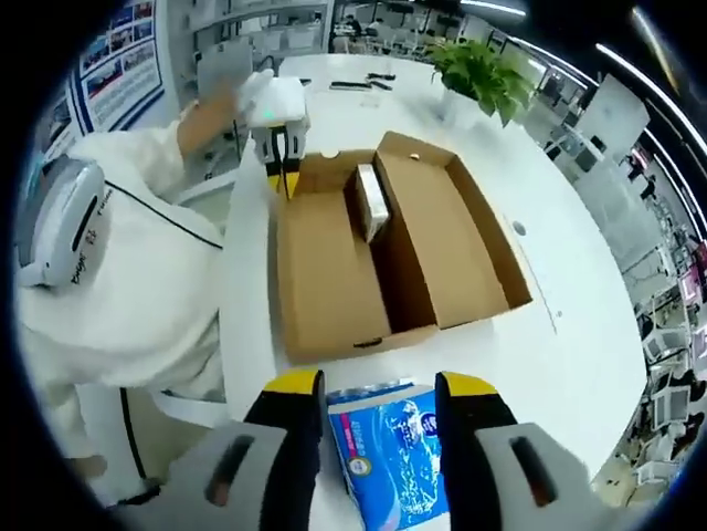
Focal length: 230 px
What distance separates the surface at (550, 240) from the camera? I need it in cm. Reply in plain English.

That's 46.7 cm.

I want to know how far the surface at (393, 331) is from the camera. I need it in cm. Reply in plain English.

31.1 cm from the camera.

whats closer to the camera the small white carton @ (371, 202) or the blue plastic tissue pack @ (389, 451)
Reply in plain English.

Looks like the blue plastic tissue pack.

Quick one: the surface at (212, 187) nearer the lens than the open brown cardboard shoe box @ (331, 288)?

No.

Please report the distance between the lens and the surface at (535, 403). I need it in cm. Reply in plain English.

That's 27.7 cm.

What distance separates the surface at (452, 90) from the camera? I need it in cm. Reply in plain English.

Roughly 53.0 cm from the viewpoint.

